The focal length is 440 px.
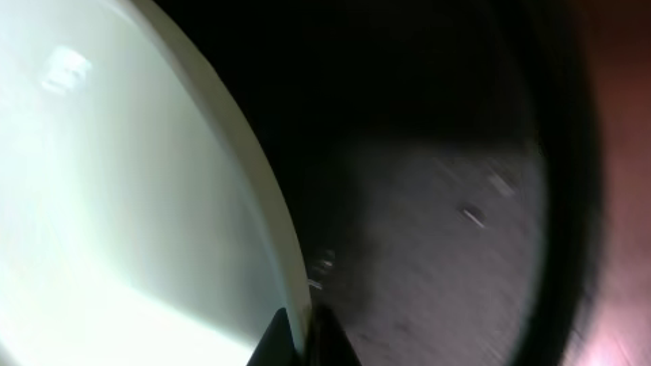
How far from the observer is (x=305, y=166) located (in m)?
0.192

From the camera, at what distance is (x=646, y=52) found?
14.6cm

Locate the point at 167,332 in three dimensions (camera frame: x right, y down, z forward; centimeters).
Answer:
(-4.1, 3.9, 11.3)

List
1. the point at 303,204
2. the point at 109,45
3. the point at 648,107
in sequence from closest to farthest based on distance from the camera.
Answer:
1. the point at 109,45
2. the point at 648,107
3. the point at 303,204

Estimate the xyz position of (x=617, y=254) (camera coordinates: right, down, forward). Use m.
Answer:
(0.099, 0.024, 0.155)

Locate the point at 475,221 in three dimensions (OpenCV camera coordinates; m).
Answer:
(0.056, 0.015, 0.170)

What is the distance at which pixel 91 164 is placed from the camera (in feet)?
0.367

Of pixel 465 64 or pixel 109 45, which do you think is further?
pixel 465 64

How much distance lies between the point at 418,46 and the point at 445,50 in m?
0.010

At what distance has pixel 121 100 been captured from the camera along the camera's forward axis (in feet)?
0.346

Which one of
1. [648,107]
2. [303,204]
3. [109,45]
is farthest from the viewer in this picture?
[303,204]

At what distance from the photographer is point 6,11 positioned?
11.0cm

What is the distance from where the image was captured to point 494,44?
0.161 m

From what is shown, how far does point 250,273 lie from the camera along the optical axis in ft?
0.333

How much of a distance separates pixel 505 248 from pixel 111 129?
0.140m

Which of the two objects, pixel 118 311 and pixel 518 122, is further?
pixel 518 122

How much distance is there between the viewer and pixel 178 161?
104 millimetres

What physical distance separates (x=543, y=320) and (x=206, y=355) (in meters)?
0.124

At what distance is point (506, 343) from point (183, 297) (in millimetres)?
127

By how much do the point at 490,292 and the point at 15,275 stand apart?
16.6 centimetres

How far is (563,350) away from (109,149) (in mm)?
168

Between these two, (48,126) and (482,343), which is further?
(482,343)

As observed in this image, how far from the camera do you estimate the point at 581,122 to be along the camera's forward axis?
0.155 m
